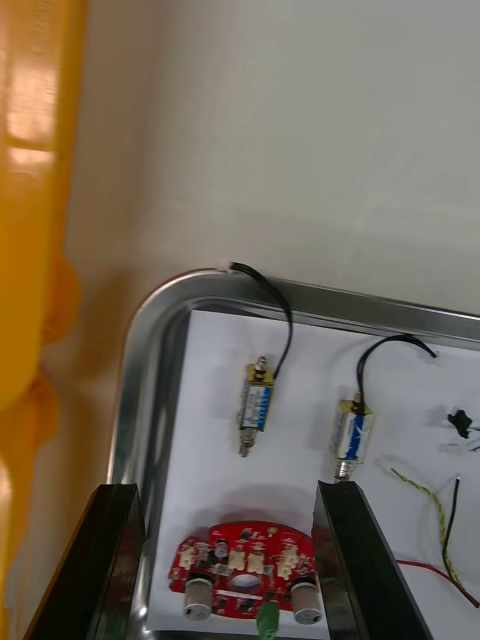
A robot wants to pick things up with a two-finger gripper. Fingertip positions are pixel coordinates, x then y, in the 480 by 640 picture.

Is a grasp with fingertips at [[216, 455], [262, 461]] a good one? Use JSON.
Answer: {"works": false, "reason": "slips"}

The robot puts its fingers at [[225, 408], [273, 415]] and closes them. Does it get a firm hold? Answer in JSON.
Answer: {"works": true}

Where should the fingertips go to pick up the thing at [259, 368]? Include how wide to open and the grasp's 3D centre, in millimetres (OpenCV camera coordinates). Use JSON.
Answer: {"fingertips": [[217, 403], [284, 410]], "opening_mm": 35, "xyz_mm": [11, 50, 205]}

